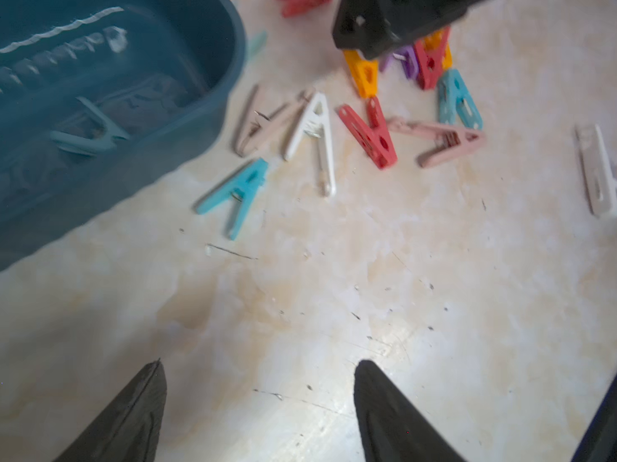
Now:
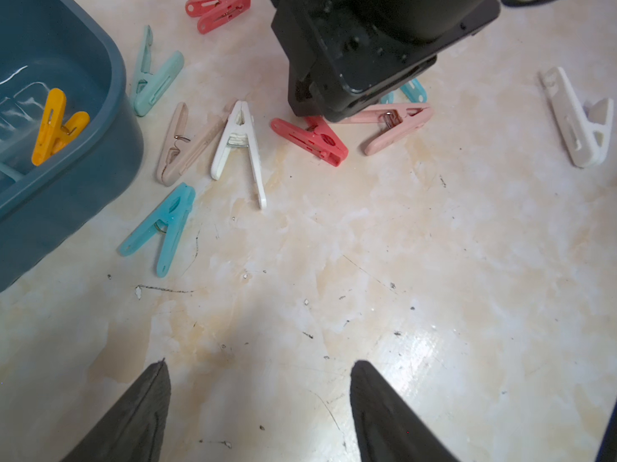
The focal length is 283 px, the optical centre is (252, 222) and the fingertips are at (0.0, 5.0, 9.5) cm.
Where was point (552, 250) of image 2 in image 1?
[565, 282]
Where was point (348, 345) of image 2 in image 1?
[389, 330]
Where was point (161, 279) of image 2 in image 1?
[230, 242]
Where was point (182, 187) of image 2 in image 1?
[260, 162]
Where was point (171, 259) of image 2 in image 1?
[240, 225]
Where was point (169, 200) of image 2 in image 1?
[246, 171]
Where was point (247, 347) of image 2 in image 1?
[302, 317]
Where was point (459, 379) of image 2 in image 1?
[476, 374]
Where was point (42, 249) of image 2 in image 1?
[122, 195]
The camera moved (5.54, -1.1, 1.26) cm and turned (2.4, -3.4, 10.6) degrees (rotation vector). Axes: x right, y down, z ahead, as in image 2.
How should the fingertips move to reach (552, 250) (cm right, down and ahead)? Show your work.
Match in image 1: (565, 282)
Lens distortion: small
Corrected for the turn = (565, 282) rotated by (-2.4, 3.4, -10.6) degrees = (614, 234)
Parallax in x = 614 − 552 = 62 px
Pixels from centre = 614 − 252 = 362 px
Depth = (focal length × move right − pixels from centre × move ahead) ÷ parallax = (283 × 5.54 − 362 × 1.26) ÷ 62 = (1567.82 − 456.12) ÷ 62 = 1111.7 ÷ 62 = 17.9 cm
Right of the camera = (x − centre x) × depth ÷ focal length = (552 − 252) × 17.9 ÷ 283 = 19.0 cm
Down from the camera = (y − centre y) × depth ÷ focal length = (250 − 222) × 17.9 ÷ 283 = 1.8 cm
From the fingertips = (right, down, depth) − fingertips = (19.0, 1.8, 17.9) − (0.0, 5.0, 9.5) = (19.0, -3.2, 8.4) cm
Is that point where the fingertips would close? no
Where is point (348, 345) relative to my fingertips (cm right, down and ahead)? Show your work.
Match in image 1: (389, 330)
Lens distortion: small
Corrected for the turn = (389, 330) rotated by (-2.4, 3.4, -10.6) degrees = (432, 317)
Parallax in x = 432 − 348 = 84 px
Pixels from centre = 432 − 252 = 180 px
Depth = (focal length × move right − pixels from centre × move ahead) ÷ parallax = (283 × 5.54 − 180 × 1.26) ÷ 84 = (1567.82 − 226.8) ÷ 84 = 1341.02 ÷ 84 = 16.0 cm
Right of the camera ≈ 5.4 cm
Down from the camera ≈ 6.5 cm
From the fingertips = (right, down, depth) − fingertips = (5.4, 6.5, 16.0) − (0.0, 5.0, 9.5) = (5.4, 1.5, 6.5) cm
Is that point where the fingertips would close? no
